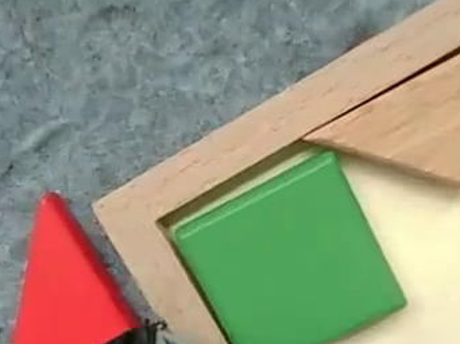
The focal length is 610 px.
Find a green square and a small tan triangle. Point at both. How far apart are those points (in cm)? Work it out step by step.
Green square: at (285, 259), depth ≈ 12.4 cm
Small tan triangle: at (435, 124), depth ≈ 11.7 cm
Difference in the image plane ≈ 3.8 cm
Depth difference = 12.4 - 11.7 = 0.7 cm
Distance = sqrt(difference in the image plane^2 + depth difference^2) = sqrt(3.8^2 + 0.7^2) = 3.9 cm
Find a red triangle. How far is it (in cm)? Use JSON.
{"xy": [74, 309], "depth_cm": 13.1}
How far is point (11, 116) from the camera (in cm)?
13.3
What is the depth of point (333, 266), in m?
0.124
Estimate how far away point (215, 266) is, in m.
0.126
